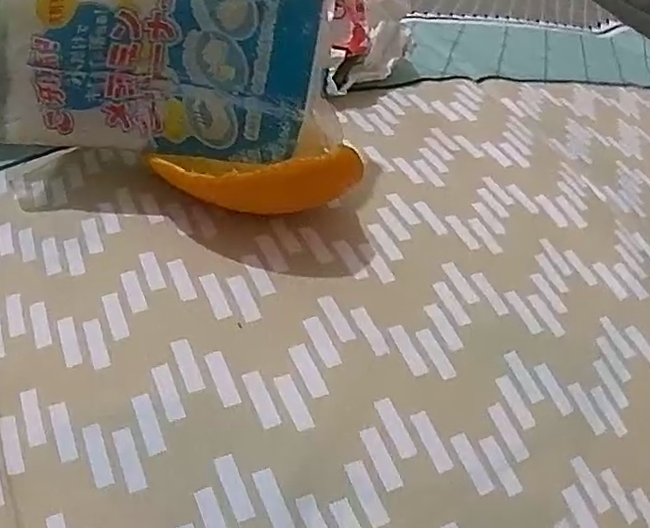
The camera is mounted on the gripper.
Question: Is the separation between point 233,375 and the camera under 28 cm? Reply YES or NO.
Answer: YES

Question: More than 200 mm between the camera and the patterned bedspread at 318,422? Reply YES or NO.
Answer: NO

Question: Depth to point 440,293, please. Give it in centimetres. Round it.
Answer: 17 cm

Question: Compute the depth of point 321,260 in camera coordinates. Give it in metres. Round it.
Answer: 0.17 m

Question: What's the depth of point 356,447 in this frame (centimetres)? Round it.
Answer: 13 cm

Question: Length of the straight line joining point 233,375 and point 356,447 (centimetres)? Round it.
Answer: 4 cm

